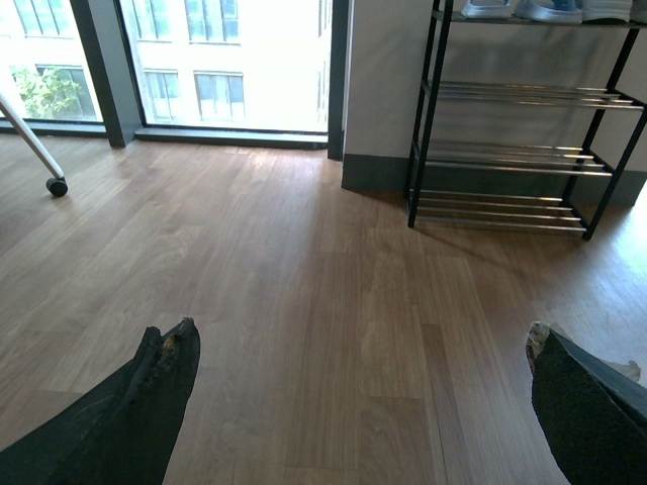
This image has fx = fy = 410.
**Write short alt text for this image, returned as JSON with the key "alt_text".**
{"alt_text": "Gripper view across a wood-look floor toward large windows and a black metal shoe rack"}

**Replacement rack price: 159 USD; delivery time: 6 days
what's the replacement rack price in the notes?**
The replacement rack price is 159 USD.

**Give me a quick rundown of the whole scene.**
It's an indoor room with a wood-look plank floor and big dark-framed windows facing a pale building. A black metal rack with shoes on top stands against the wall at the right, and a pale leg with a black castor shows at the left. Two dark gripper fingers reach in from the bottom corners.

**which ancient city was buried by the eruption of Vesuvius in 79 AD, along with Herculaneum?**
Pompeii was buried by that eruption along with Herculaneum.

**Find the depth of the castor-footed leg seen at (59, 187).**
About 123.3 cm

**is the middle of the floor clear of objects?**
Yes, it's clear.

